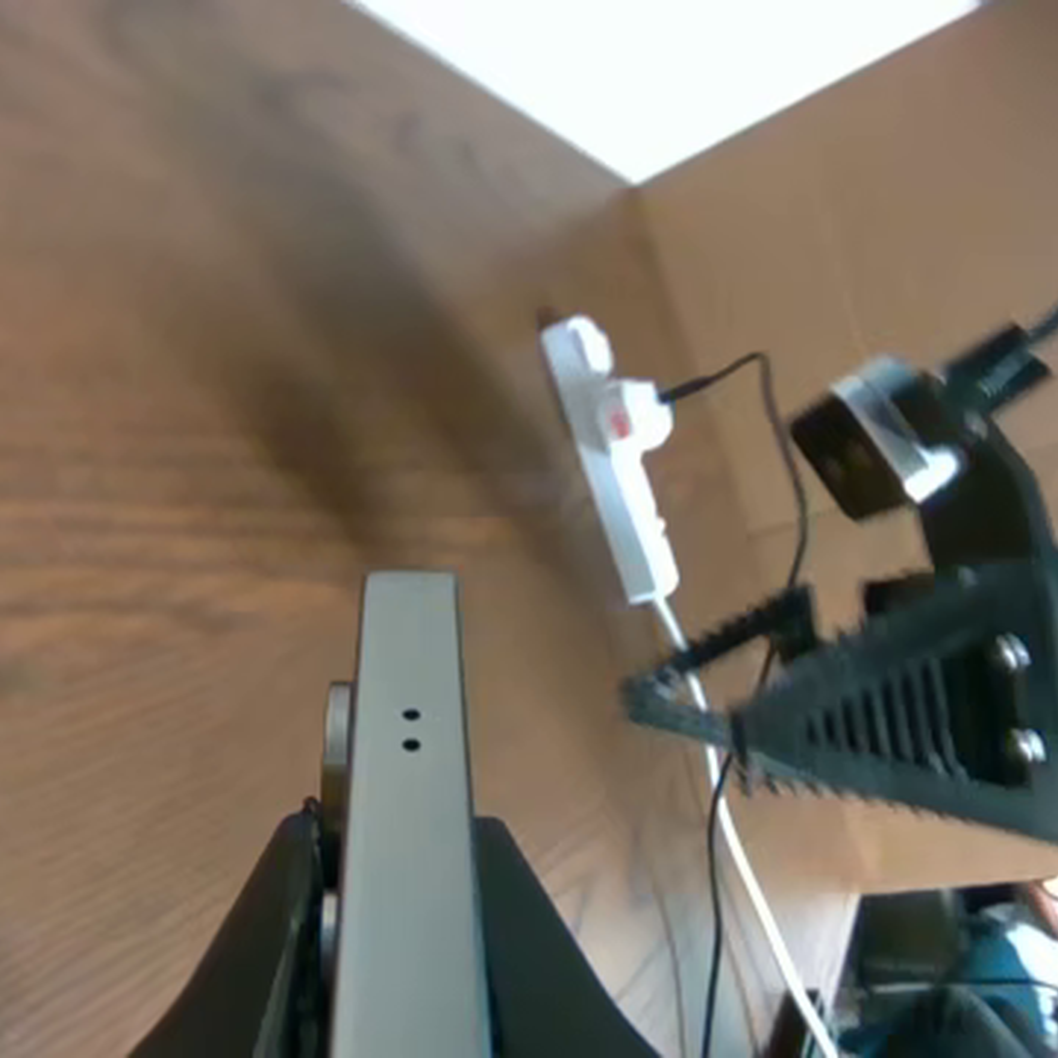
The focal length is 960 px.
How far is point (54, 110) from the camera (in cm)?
34.6
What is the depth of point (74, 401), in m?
0.315
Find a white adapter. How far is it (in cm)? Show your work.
Location: (615, 412)
Edges: (586, 320), (675, 584)
Size in the image = √((675 − 586)² + (584 − 320)²) = 279 px
Physical size ≈ 20.4 cm
Depth = focal length × physical size / size in the image = 960 × 20.4 / 279 = 70.2 cm
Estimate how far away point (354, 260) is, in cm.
50.1
